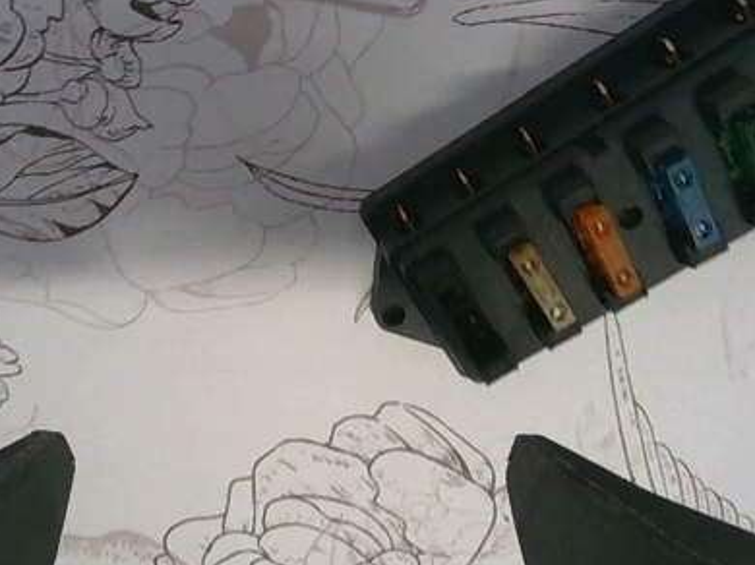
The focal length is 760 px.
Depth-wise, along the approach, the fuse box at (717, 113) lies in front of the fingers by 1.7 inches.
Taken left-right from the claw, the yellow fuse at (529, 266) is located 2.1 inches right.
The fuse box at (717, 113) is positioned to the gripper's right.
